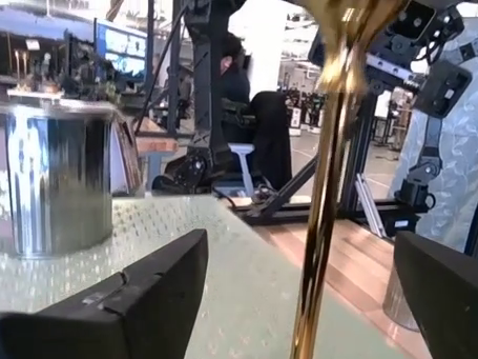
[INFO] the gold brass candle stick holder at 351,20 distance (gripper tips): 6.7 centimeters
